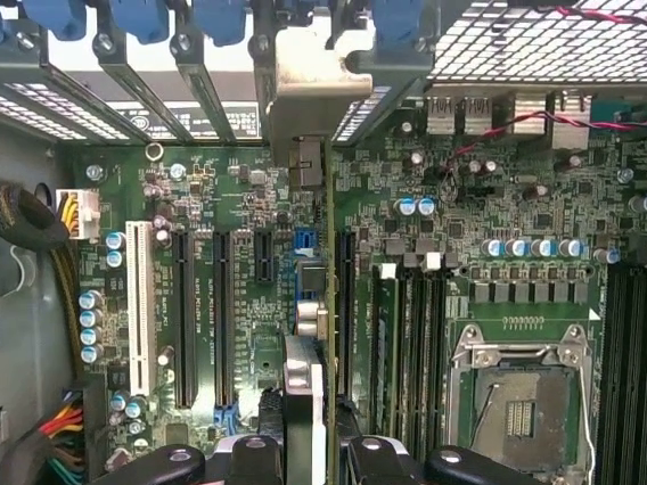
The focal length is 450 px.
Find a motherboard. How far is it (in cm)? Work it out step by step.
Position in the image: (473, 259)
Opposite edges: (84, 313), (605, 315)
Span in the image = √((605 − 84)² + (315 − 313)²) = 521 px
Actual span ≈ 27.0 cm
Depth = focal length × actual span ÷ span in the image = 450 × 27.0 ÷ 521 = 23.3 cm
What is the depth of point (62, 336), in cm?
22.4
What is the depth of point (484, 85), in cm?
19.1
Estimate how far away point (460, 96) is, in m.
0.204
